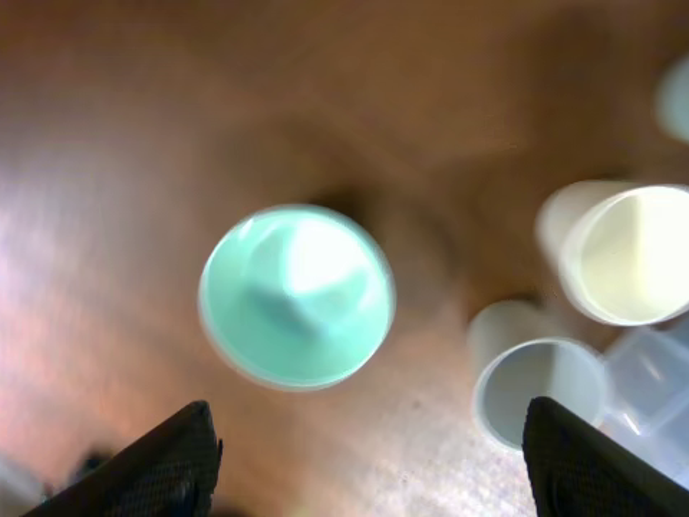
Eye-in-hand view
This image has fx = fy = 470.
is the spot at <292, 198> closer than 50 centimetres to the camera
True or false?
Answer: True.
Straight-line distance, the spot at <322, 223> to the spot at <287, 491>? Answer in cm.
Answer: 24.2
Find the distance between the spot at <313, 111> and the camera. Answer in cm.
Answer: 30.3
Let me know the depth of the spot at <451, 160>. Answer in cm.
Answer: 30.4
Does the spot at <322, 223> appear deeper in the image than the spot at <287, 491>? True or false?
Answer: False.
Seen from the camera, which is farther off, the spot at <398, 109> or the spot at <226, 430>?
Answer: spot at <226, 430>
